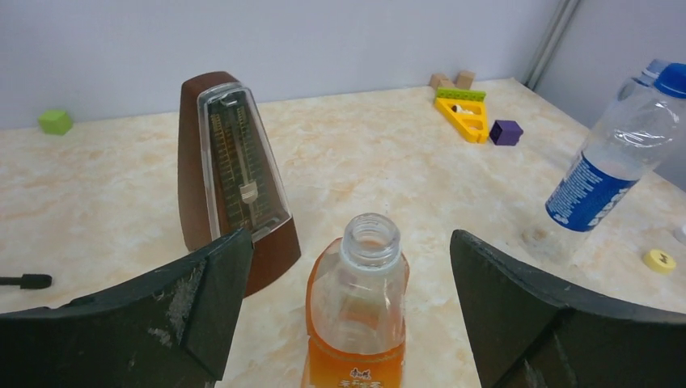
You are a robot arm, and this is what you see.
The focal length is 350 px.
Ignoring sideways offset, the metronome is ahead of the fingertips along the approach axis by 10.2 centimetres.
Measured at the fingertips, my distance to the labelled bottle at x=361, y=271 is 2.6 centimetres.
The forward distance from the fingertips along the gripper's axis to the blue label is 14.3 centimetres.
